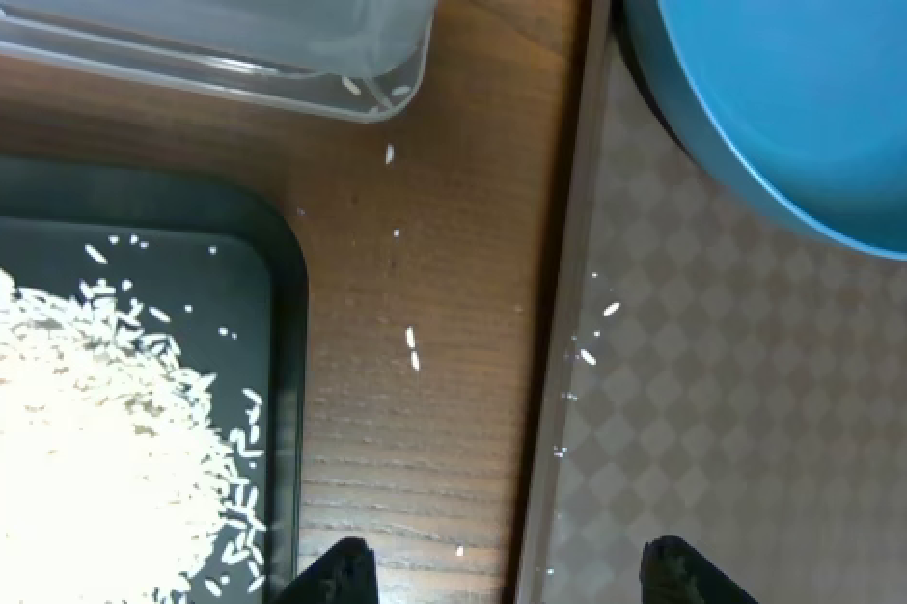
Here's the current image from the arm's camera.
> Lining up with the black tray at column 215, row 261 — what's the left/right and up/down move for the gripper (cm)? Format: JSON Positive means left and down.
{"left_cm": 8.4, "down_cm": -1.4}
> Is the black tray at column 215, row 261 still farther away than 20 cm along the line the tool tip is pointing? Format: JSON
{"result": false}
